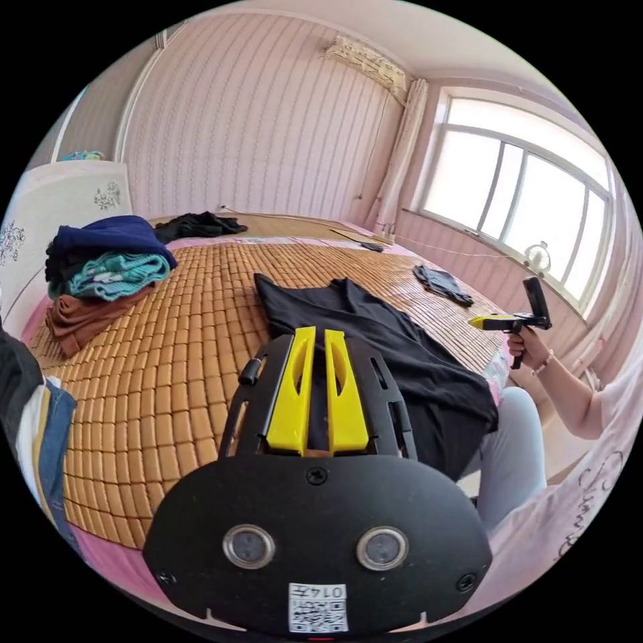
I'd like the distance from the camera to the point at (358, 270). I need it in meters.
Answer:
0.777 meters
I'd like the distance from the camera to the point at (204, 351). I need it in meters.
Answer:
0.292 meters
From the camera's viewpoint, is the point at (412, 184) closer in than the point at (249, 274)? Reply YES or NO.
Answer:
NO
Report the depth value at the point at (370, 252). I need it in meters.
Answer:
1.134 meters
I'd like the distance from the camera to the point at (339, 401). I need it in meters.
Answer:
0.076 meters
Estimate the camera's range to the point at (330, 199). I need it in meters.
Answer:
1.921 meters
